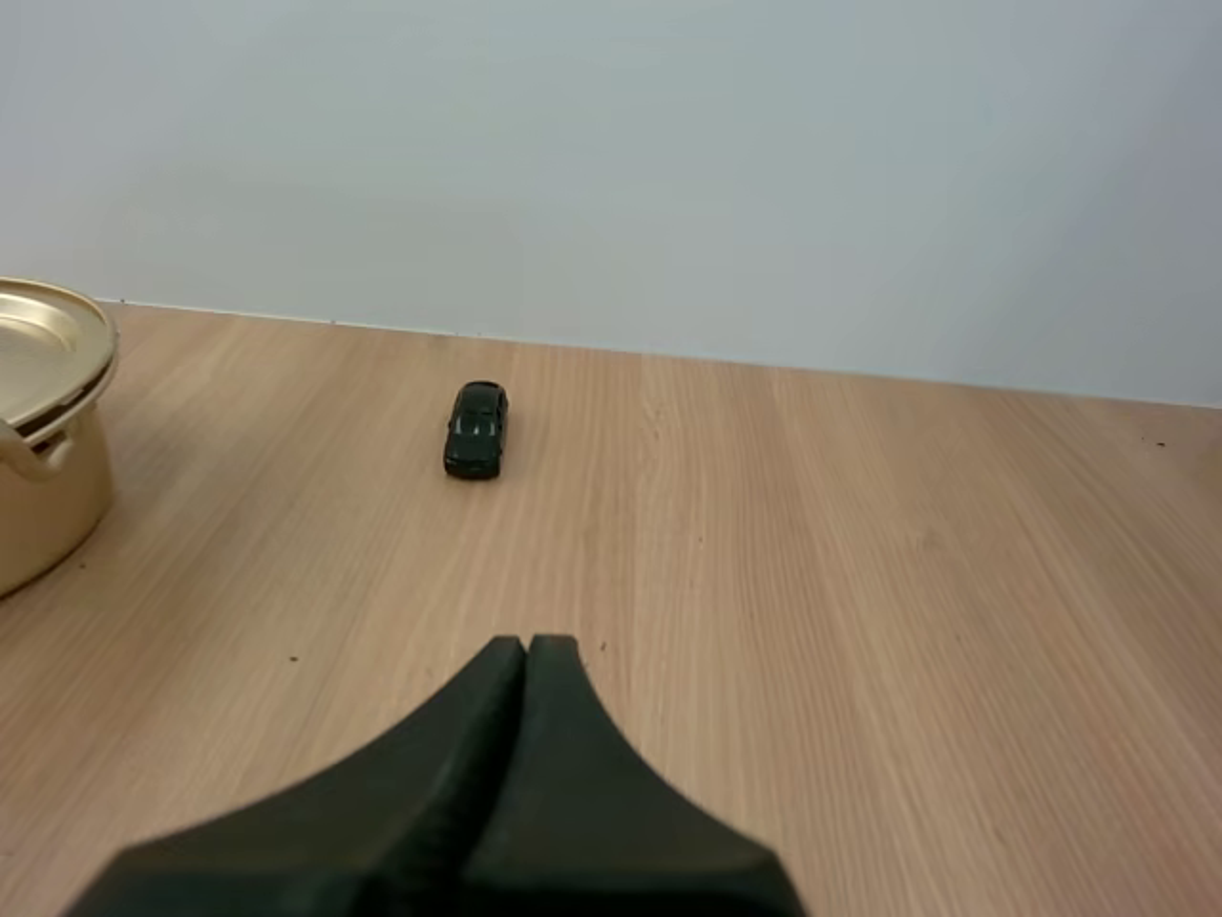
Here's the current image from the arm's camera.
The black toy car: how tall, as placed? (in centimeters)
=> 2.2 centimeters
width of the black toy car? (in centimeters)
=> 2.9 centimeters
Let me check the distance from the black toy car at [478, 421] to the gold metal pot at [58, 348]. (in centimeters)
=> 17.5 centimeters
